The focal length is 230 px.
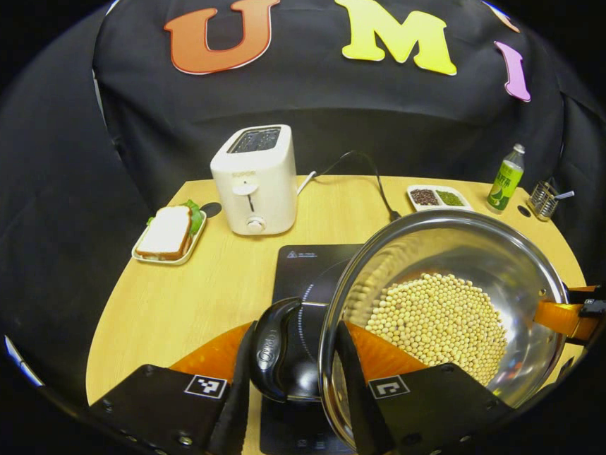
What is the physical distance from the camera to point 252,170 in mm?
292

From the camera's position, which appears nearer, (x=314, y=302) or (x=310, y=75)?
(x=314, y=302)

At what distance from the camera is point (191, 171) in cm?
56.0

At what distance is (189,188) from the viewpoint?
0.53 metres

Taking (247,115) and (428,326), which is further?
(247,115)

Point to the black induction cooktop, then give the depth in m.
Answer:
[306, 268], 0.280 m

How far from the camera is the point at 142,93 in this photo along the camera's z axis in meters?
0.38

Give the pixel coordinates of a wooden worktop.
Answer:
[193, 289]

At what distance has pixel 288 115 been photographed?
0.48 meters

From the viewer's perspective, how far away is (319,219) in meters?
0.42

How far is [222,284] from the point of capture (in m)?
0.31

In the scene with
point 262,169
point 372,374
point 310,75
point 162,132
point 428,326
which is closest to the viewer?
point 372,374

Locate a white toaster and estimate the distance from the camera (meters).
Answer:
(255, 179), 0.301 meters

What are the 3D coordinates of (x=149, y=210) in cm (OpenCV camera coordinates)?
(-49.9, -6.5, 61.3)

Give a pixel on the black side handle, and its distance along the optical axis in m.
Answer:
(278, 352), 0.110 m

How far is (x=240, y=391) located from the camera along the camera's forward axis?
0.215 ft

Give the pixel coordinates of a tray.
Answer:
(179, 261)

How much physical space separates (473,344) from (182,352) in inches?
13.10

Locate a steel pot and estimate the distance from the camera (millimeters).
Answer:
(447, 303), 181 millimeters

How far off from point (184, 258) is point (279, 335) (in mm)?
270

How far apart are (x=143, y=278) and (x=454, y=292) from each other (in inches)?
17.63

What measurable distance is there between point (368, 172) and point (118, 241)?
0.78m

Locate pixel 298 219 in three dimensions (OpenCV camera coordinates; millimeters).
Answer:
(-8, -17, 426)
